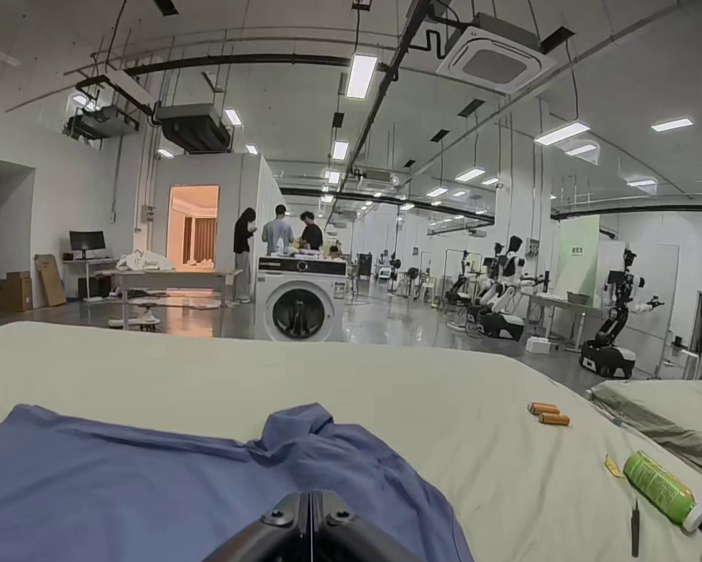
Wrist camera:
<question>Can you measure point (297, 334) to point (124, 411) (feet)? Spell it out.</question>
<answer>six feet</answer>
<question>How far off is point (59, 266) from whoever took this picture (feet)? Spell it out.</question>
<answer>fifteen feet</answer>
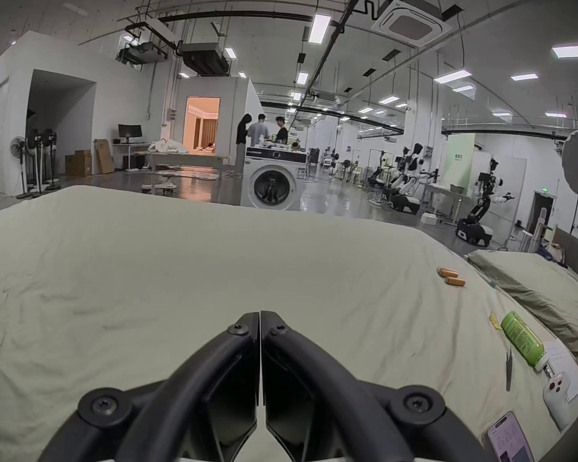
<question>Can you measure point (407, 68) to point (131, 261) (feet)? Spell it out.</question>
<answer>twenty-eight feet</answer>
